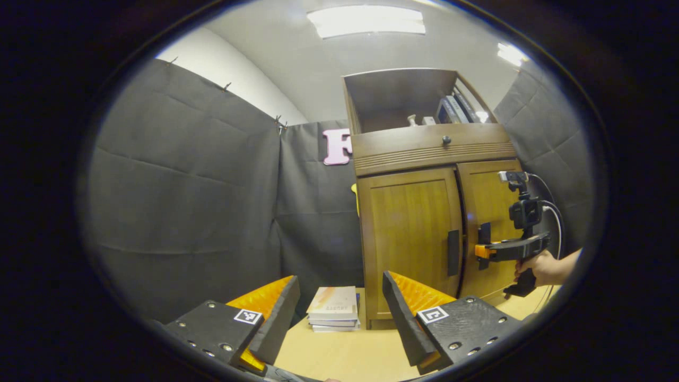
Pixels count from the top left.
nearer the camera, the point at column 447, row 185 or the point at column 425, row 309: The point at column 425, row 309.
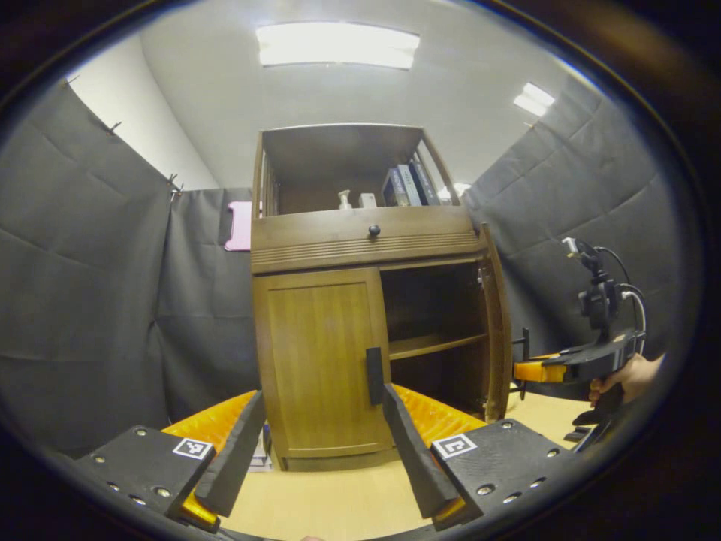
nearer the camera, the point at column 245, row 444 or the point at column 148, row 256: The point at column 245, row 444.
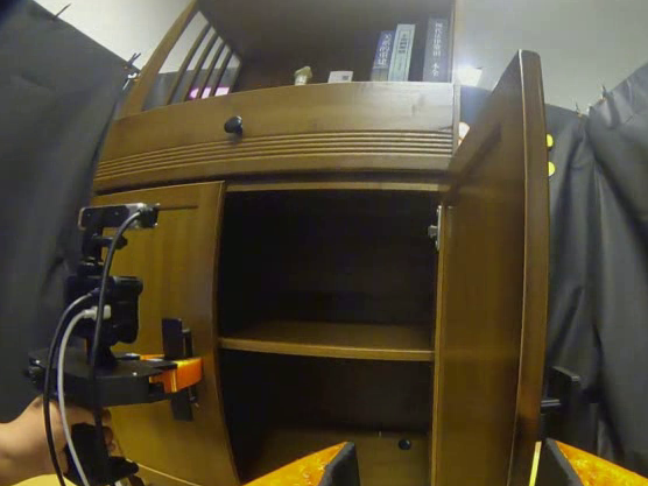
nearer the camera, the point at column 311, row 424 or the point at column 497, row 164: The point at column 497, row 164.
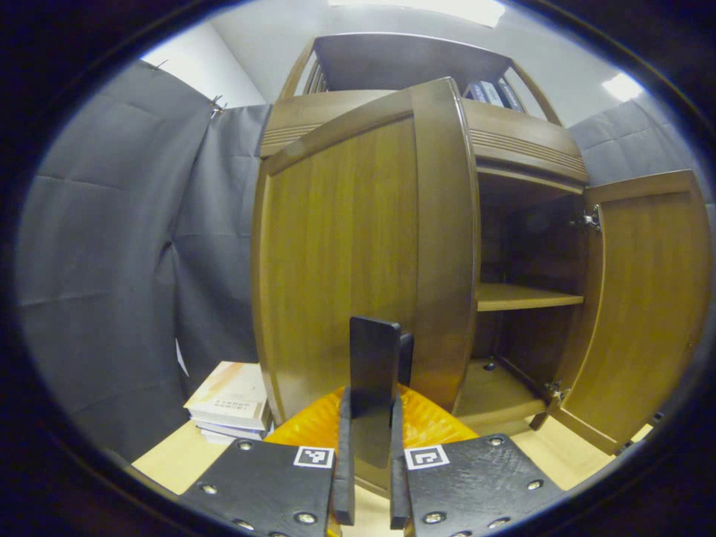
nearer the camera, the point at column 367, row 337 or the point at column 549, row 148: The point at column 367, row 337.
